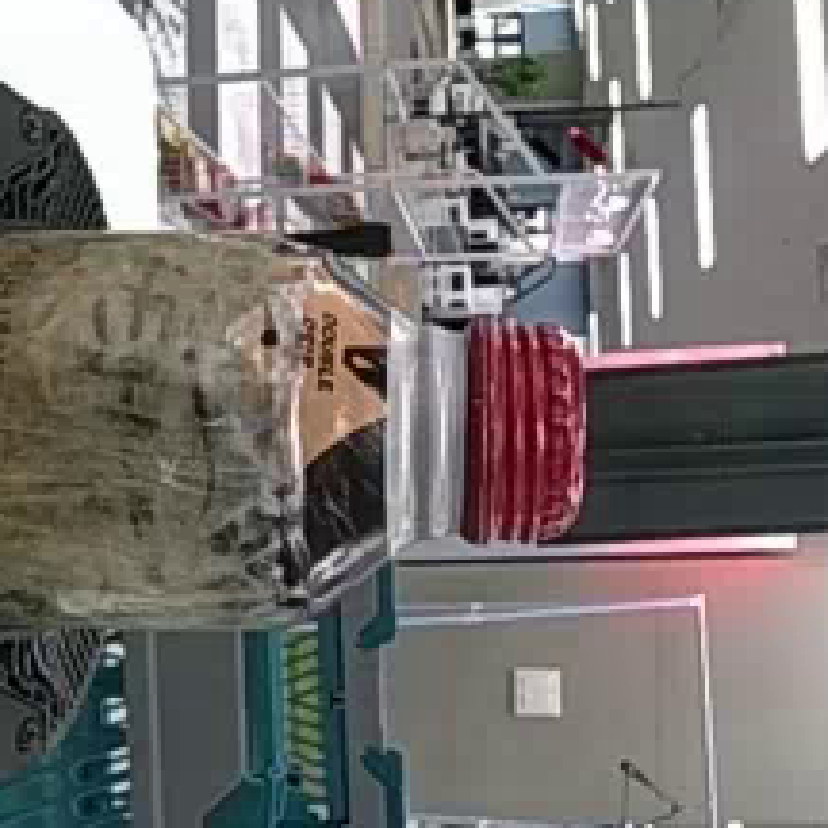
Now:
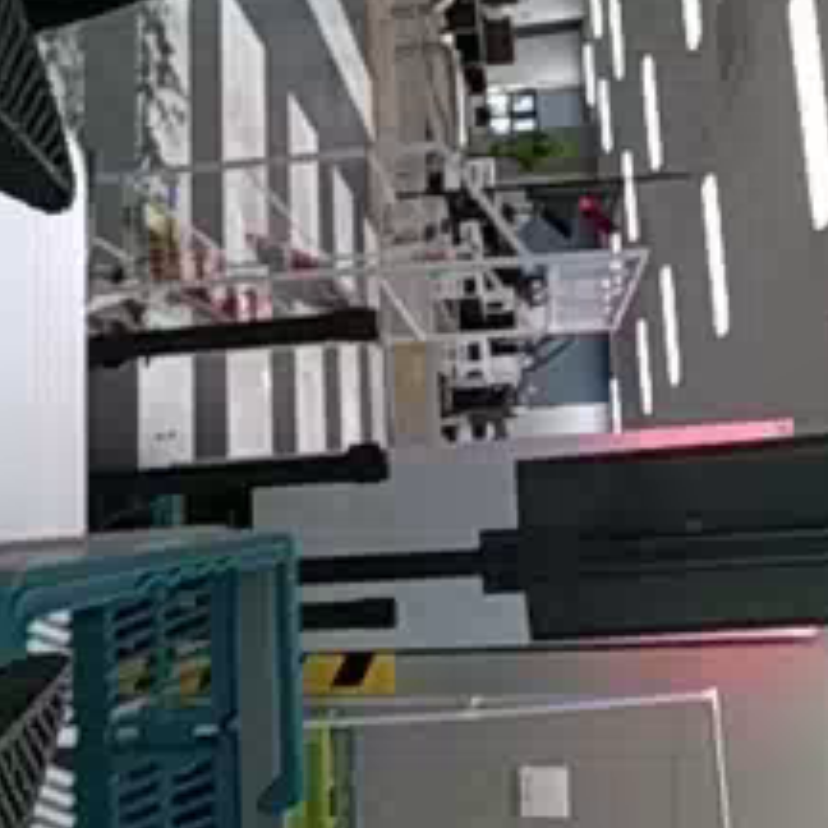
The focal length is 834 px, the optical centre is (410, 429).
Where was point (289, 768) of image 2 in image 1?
[386, 609]
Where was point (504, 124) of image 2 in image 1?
[489, 48]
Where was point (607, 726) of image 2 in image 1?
[599, 632]
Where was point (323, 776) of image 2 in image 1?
hidden
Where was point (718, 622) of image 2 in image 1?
[715, 528]
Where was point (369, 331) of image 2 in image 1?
[384, 247]
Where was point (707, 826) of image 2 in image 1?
[689, 722]
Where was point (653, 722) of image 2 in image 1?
[642, 628]
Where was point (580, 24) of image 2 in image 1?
out of view
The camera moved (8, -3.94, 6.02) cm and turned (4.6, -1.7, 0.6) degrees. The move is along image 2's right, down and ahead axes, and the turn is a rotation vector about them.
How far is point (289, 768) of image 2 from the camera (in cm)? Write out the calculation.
Same point in image 1: (386, 609)
Lens distortion: small
Corrected for the turn = (386, 609) rotated by (-4.6, 1.7, -0.6) degrees = (413, 681)
Shift in x = 413 - 289 = 124 px
Pixels from centre = 413 - 410 = 3 px
Depth = (focal length * move right - pixels from centre * move ahead) / shift = (834 * 8 - 3 * 6.02) / 124 = (6672 - 18.06) / 124 = 6653.94 / 124 = 53.7 cm
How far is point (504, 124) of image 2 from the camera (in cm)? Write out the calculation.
Same point in image 1: (489, 48)
Lens distortion: small
Corrected for the turn = (489, 48) rotated by (-4.6, 1.7, -0.6) degrees = (508, 124)
Shift in x = 508 - 504 = 4 px, too small to triangulate
Depth: about 604.5 cm
